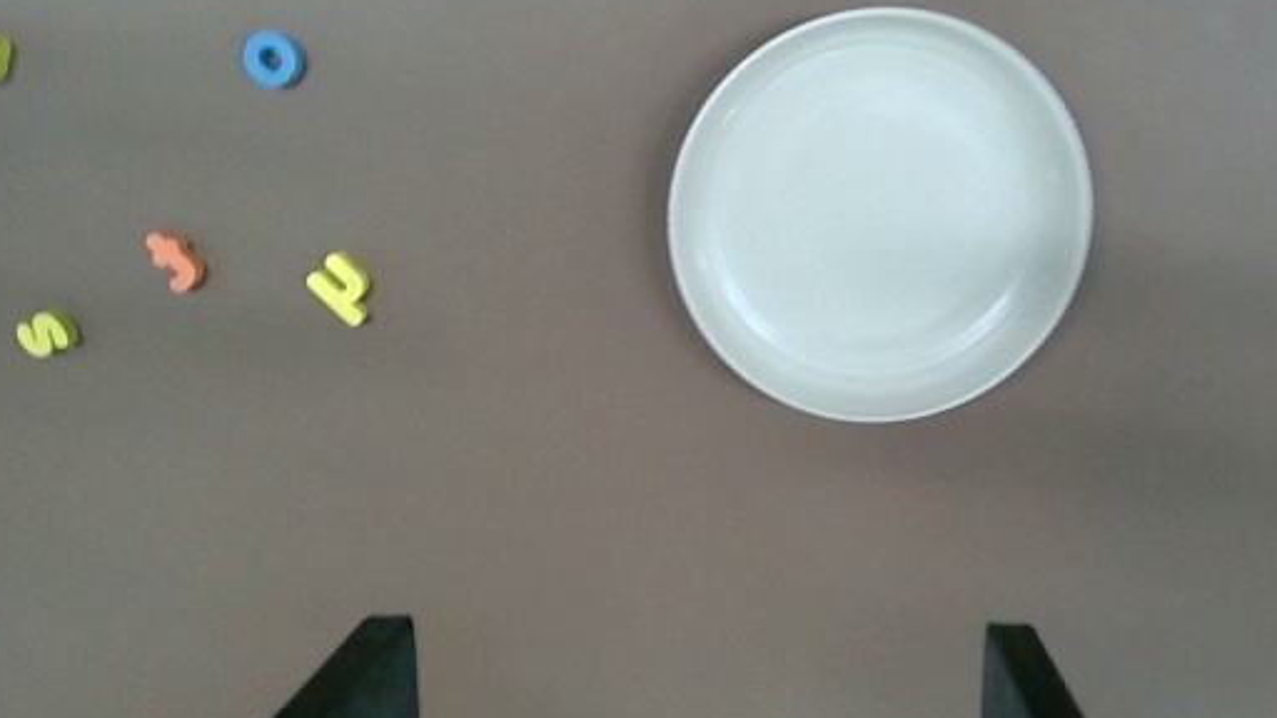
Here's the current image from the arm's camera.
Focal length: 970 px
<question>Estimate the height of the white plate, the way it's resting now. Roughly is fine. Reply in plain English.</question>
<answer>Its top is 2 centimeters up.</answer>
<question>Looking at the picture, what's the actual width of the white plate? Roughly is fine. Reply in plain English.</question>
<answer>I'd estimate 20 centimeters.</answer>
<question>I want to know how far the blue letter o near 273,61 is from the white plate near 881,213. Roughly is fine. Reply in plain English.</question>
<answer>My estimate is 30 centimeters.</answer>
